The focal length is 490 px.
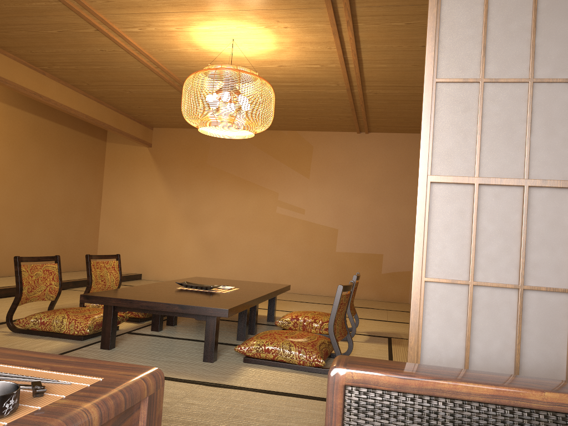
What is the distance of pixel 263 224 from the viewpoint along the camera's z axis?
7.65m

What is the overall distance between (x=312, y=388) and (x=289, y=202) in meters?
5.06

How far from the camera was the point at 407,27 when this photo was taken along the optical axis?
12.5 ft

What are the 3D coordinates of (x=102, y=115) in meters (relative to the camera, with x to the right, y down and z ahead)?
(-2.46, -1.46, 6.68)

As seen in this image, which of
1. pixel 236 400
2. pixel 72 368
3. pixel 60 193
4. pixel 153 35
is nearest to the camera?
pixel 72 368

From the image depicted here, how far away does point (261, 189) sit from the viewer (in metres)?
7.69

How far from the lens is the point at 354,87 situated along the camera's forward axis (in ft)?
17.5

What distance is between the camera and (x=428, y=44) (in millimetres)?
1455

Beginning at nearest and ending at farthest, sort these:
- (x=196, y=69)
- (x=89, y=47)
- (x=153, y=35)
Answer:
(x=153, y=35) → (x=89, y=47) → (x=196, y=69)

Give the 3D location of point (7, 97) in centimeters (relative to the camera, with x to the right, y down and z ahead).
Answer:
(-342, -155, 609)

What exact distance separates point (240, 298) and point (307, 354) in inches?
29.7

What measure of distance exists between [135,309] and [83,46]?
284cm

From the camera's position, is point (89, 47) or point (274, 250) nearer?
point (89, 47)

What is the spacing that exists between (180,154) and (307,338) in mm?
5422

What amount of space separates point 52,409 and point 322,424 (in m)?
1.59

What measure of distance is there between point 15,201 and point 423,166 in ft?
20.4

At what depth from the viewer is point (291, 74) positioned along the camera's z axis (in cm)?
507

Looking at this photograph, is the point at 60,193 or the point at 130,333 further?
the point at 60,193

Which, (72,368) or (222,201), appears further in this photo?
(222,201)

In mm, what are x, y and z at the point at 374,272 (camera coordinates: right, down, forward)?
(1341, 728, 7272)

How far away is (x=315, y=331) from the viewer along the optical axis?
4.08 meters

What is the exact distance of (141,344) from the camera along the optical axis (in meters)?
3.43

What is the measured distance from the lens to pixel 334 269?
7.39 metres
